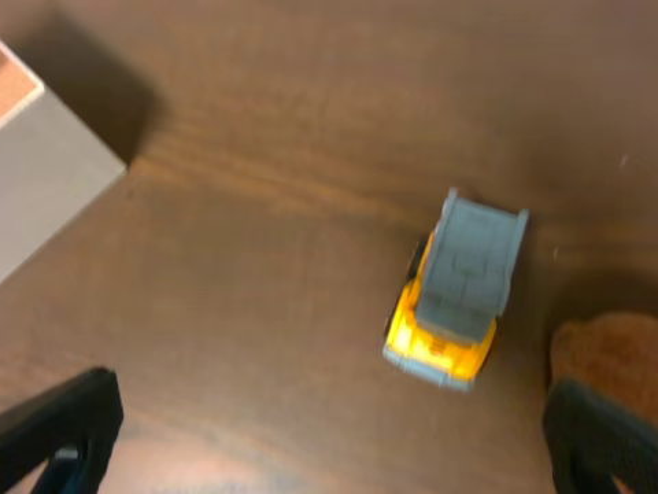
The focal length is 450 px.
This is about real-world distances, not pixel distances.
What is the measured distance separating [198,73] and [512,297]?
31.5 centimetres

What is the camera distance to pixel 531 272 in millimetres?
306

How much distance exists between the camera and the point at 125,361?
12.18 inches

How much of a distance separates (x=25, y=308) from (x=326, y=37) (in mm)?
327

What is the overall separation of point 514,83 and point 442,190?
11.3cm

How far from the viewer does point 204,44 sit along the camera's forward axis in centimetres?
39.7

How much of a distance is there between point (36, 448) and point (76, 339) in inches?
11.25

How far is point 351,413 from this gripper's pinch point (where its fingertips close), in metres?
0.21

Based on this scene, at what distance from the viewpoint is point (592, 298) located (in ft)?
0.97

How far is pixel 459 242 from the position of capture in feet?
0.83

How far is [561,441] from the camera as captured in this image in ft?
0.29

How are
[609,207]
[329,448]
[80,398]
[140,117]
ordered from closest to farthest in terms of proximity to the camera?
[80,398], [329,448], [609,207], [140,117]

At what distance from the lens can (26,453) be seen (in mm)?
67

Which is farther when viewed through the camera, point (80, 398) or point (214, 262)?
point (214, 262)

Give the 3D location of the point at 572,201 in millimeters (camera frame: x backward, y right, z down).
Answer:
(-320, 175, -33)

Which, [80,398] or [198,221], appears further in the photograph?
[198,221]

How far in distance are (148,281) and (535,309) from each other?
27.3 centimetres

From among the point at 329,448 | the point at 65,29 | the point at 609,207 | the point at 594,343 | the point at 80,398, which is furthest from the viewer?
the point at 65,29

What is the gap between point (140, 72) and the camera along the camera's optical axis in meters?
0.39

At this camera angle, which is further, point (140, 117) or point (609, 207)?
point (140, 117)

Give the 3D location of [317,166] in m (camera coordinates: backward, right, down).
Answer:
(-0.347, -0.009, -0.063)

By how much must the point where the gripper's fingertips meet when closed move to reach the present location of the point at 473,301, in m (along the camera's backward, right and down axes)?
(-0.134, 0.075, -0.007)

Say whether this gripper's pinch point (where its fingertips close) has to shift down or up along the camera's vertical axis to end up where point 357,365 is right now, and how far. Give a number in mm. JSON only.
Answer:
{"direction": "down", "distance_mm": 44}

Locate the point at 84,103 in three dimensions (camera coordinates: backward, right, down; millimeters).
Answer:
(-388, -216, -127)

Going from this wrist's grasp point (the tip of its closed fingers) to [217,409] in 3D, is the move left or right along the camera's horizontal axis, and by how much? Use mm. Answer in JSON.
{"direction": "left", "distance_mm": 73}

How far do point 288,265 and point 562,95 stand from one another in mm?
253

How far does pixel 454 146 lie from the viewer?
34.3cm
